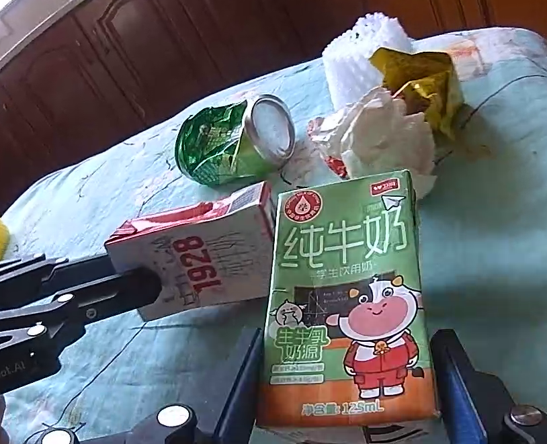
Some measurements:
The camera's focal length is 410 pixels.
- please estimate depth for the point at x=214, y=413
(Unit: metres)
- Around 0.077 metres.
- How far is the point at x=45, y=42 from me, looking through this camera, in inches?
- Around 50.9 inches.
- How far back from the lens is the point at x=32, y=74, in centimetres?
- Around 132.8 centimetres.
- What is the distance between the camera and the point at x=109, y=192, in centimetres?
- Around 45.3 centimetres.
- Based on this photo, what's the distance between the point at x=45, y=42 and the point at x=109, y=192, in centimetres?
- Around 126.0 centimetres.
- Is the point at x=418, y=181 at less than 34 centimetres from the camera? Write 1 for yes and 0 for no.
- 1
